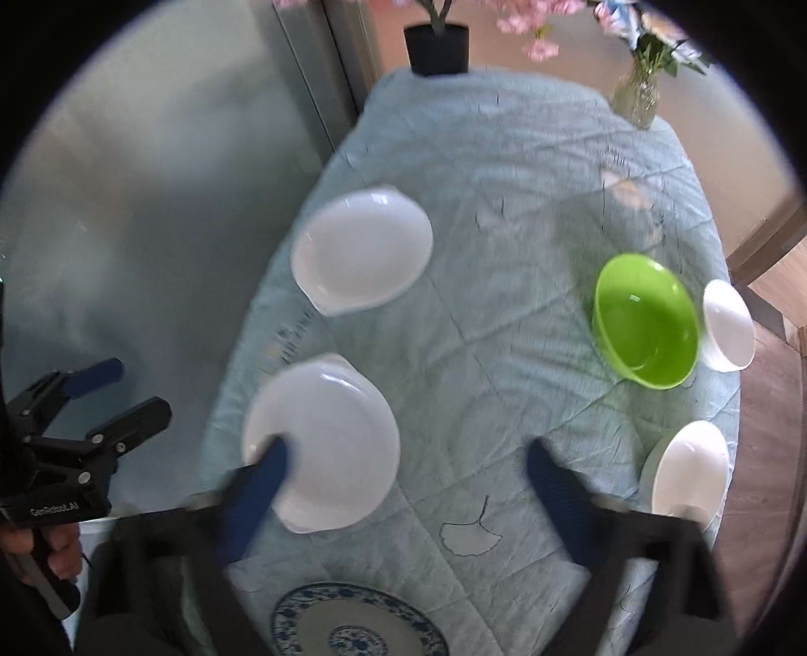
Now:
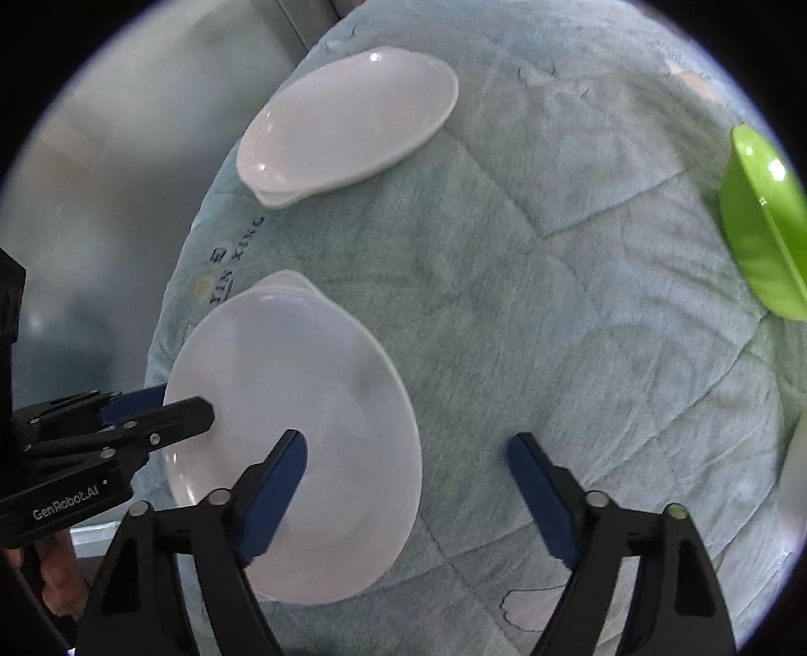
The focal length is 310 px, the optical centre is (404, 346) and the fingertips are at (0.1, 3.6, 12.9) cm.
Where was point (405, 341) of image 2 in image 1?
[393, 393]
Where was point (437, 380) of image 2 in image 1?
[407, 413]
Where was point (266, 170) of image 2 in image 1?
[314, 283]
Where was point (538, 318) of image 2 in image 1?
[458, 385]
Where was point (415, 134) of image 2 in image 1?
[404, 279]
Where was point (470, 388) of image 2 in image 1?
[423, 416]
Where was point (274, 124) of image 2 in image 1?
[316, 249]
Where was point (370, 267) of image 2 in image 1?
[377, 354]
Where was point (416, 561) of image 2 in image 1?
[394, 504]
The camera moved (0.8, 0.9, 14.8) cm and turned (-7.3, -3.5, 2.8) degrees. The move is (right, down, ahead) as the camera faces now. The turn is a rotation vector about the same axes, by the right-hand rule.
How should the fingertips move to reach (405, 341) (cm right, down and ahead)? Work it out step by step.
Match in image 1: (393, 393)
Lens distortion: too large to triangulate
Depth by eye ≈ 13.4 cm
Right of the camera = (x - centre x) × depth / focal length = (405 - 404) × 13.4 / 310 = 0.0 cm
Down from the camera = (y - centre y) × depth / focal length = (341 - 346) × 13.4 / 310 = -0.2 cm
From the fingertips = (right, down, depth) - fingertips = (0.0, -0.2, 13.4) - (0.1, 3.6, 12.9) = (-0.1, -3.8, 0.5) cm
Between the fingers? no
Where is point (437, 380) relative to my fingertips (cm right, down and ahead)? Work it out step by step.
Match in image 1: (407, 413)
Lens distortion: small
Corrected for the turn = (407, 413) rotated by (7.3, 3.5, -2.8) degrees = (428, 372)
Disparity in x = 428 - 437 = -9 px, too small to triangulate
Depth by eye ≈ 12.8 cm
Right of the camera = (x - centre x) × depth / focal length = (437 - 404) × 12.8 / 310 = 1.4 cm
Down from the camera = (y - centre y) × depth / focal length = (380 - 346) × 12.8 / 310 = 1.4 cm
From the fingertips = (right, down, depth) - fingertips = (1.4, 1.4, 12.8) - (0.1, 3.6, 12.9) = (1.3, -2.2, -0.1) cm
Between the fingers? no
